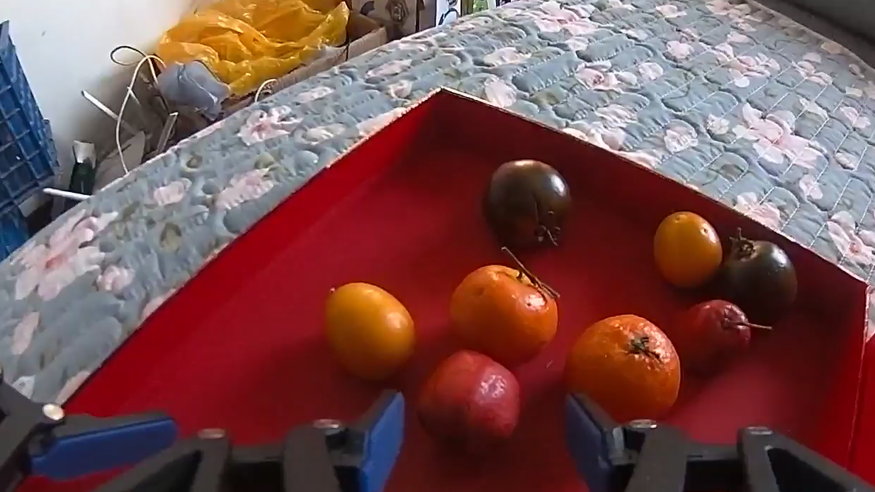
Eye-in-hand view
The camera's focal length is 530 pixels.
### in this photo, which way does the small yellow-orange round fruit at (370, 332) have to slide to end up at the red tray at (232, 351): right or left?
Left.

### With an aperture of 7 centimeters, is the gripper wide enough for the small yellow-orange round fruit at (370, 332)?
Yes.

